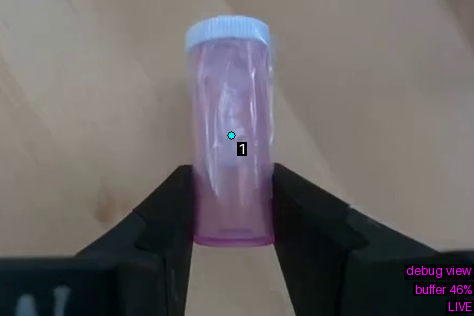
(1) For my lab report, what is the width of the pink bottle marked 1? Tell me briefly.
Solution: Just about 21 millimetres.
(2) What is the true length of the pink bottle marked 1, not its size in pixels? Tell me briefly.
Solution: Roughly 62 millimetres at its longest.
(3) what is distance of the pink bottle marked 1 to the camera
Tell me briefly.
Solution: Approximately 93 millimetres.
